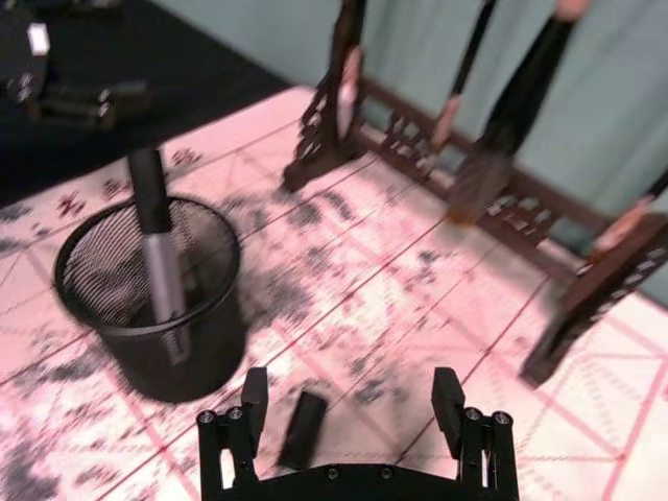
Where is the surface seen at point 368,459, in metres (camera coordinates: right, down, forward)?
(0.024, 0.132, 0.258)

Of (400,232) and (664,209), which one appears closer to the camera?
(664,209)

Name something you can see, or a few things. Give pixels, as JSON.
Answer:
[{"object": "pen holder", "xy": [79, 303]}]

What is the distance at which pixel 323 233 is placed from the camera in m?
0.39

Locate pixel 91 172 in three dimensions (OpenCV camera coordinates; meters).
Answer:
(-0.238, -0.077, 0.404)

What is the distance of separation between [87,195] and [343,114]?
25.2 cm

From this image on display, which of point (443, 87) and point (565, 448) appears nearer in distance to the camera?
point (565, 448)

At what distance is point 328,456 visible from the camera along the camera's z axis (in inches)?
10.09

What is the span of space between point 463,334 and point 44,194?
0.40 metres

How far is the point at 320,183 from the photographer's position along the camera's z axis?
433 millimetres

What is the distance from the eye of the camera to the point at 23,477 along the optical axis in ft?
0.77

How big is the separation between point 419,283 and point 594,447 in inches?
6.64

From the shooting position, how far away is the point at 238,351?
0.28 m

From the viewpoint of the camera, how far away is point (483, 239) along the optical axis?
40.2 centimetres

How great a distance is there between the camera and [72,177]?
1.302 feet

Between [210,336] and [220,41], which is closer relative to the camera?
[210,336]

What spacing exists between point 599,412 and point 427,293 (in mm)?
150

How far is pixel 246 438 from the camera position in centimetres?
12.7
